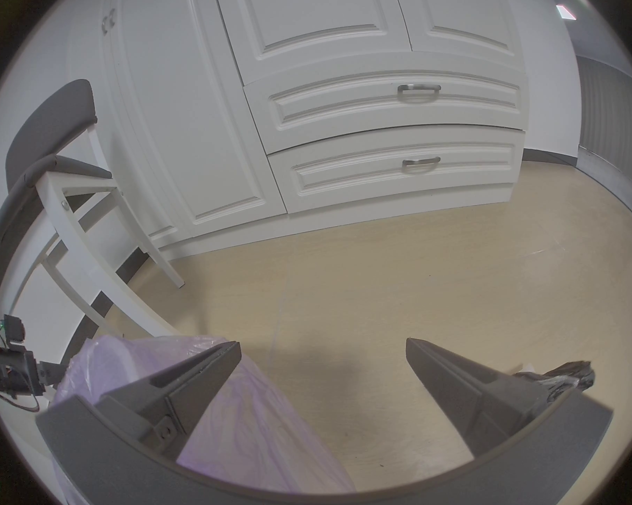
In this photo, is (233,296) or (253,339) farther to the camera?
(233,296)

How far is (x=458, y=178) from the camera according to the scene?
421 mm

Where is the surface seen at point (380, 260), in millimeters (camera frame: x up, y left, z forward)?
(-18, -156, 419)

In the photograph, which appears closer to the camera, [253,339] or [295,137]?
[253,339]

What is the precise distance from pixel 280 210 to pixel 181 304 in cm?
43.1

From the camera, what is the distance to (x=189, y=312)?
0.440 m

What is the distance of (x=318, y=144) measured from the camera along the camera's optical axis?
1.342ft

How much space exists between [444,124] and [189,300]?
34.42 inches

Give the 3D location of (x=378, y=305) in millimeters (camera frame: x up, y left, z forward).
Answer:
(-102, -121, 329)

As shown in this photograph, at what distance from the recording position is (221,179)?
47.4 centimetres

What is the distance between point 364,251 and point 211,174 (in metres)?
0.493

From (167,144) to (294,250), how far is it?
1.694 ft

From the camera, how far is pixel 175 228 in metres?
0.593

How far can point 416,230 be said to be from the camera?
1.526ft

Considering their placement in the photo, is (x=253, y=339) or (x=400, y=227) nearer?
(x=253, y=339)

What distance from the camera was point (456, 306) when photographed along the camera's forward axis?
27.5cm

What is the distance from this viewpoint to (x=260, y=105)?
0.349 m

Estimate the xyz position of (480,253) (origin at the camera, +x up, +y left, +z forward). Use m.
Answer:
(-0.001, -0.398, 0.341)

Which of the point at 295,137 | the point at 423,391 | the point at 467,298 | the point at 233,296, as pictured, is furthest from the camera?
the point at 233,296

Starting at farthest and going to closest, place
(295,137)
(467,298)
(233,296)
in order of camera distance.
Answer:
(233,296)
(295,137)
(467,298)

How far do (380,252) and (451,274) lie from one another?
0.574 feet

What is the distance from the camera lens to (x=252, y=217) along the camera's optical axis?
0.555 m

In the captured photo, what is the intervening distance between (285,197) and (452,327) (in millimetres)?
505
